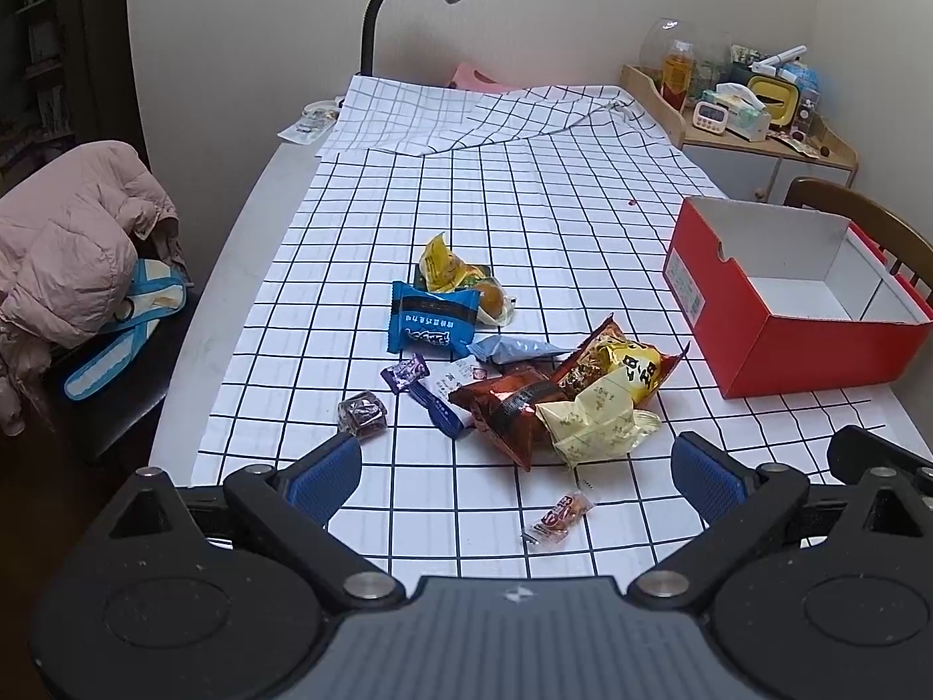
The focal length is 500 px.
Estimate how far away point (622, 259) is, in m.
0.619
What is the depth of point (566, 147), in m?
0.888
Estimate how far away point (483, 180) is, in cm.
74.0
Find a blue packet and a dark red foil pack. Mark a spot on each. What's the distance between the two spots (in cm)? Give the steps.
Blue packet: pixel (439, 320), depth ≈ 44.5 cm
Dark red foil pack: pixel (501, 404), depth ≈ 35.3 cm
Difference in the image plane ≈ 8.4 cm
Depth difference = 44.5 - 35.3 = 9.2 cm
Straight-line distance = sqrt(difference in the image plane^2 + depth difference^2) = sqrt(8.4^2 + 9.2^2) = 12.5 cm
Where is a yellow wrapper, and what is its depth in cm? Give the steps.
Pixel: (598, 426)
Edges: (586, 388), (616, 457)
Span in the image = sqrt((616 - 586)^2 + (457 - 388)^2) = 75 px
Real span ≈ 5.5 cm
Depth = focal length * real span / span in the image = 500 * 5.5 / 75 = 36.7 cm
